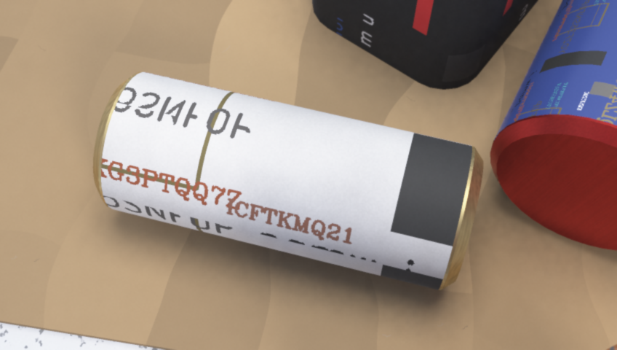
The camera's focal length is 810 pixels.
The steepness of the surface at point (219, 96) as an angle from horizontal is 33°.
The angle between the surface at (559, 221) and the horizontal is 90°.
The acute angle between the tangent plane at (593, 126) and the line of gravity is 44°.
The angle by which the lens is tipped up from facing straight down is 29°.
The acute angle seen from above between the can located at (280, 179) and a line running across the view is 15°.
